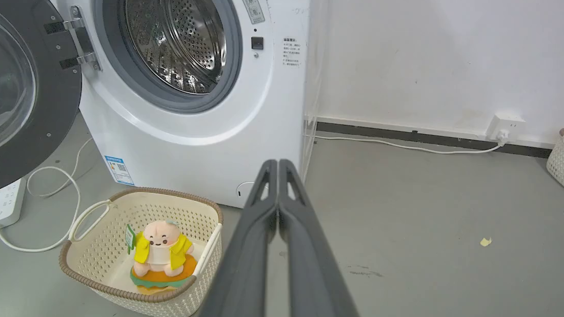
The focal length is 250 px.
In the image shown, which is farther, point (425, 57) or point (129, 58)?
point (425, 57)

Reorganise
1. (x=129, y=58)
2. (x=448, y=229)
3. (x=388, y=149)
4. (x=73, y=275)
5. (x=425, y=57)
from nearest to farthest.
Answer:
(x=73, y=275) < (x=129, y=58) < (x=448, y=229) < (x=425, y=57) < (x=388, y=149)

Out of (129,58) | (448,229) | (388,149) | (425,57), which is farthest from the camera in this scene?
(388,149)

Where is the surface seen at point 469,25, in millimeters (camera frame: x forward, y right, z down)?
(781, 590, -420)

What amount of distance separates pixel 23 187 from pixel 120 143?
48.9 centimetres

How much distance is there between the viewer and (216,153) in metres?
0.612

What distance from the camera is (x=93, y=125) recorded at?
661 mm

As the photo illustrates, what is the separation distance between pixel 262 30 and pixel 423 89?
29.04 inches

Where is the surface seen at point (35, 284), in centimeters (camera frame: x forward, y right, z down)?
(55.5, -58.9, 30.4)

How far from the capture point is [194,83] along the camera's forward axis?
599 mm

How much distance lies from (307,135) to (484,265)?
541 mm

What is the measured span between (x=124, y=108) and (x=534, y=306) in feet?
3.466

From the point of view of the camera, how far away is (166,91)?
60.4 cm

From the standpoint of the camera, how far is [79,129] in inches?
44.50

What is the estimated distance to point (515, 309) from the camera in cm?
53.8

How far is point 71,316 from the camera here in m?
0.507

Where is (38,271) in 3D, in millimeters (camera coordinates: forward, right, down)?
(582, -608, 283)

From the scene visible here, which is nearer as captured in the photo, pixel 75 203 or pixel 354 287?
pixel 354 287

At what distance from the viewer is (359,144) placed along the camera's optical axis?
1.052 meters

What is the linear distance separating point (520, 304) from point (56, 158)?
1527mm

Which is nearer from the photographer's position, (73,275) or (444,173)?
(73,275)

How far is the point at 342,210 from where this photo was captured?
2.506 feet

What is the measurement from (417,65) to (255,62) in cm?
68.3
